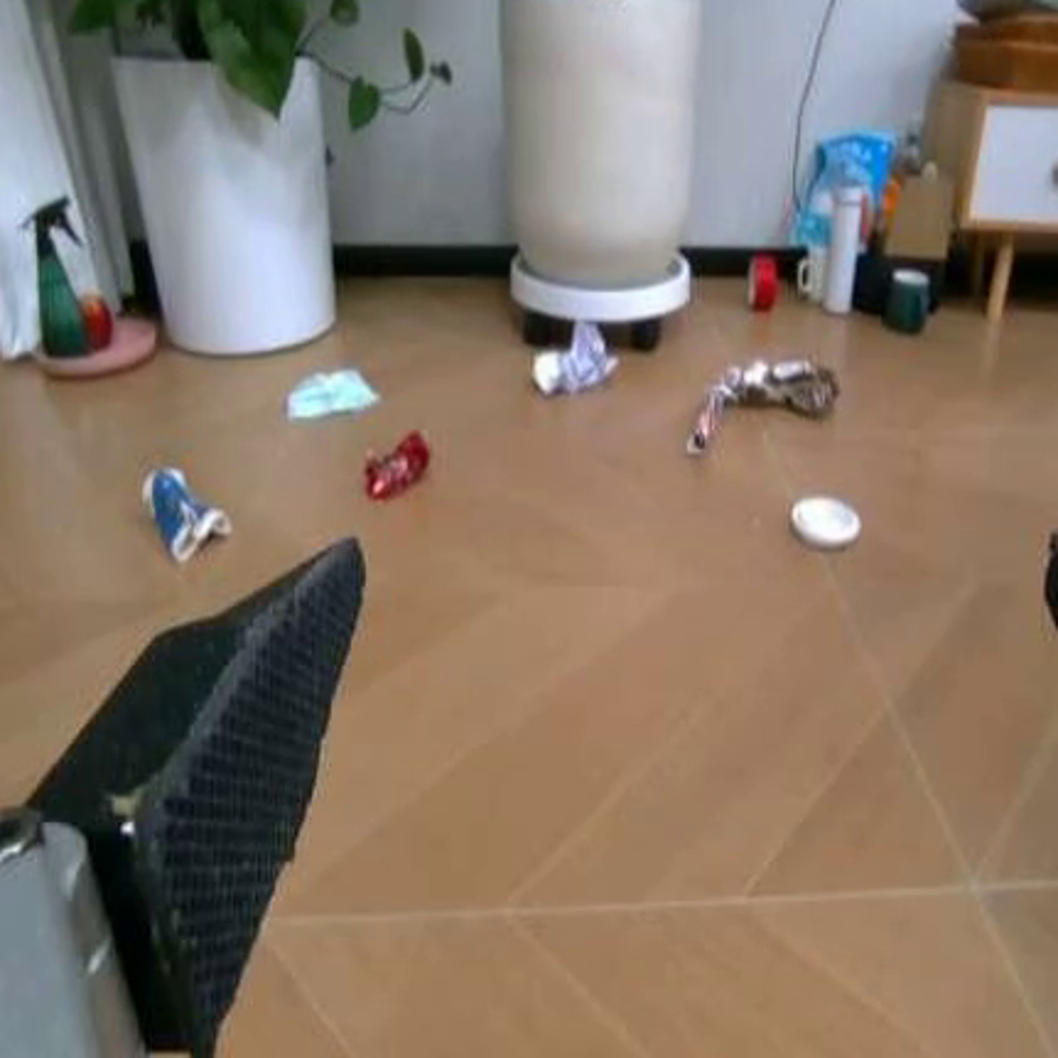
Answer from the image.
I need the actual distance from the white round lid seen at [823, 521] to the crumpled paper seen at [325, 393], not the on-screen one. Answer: 87.7 centimetres.
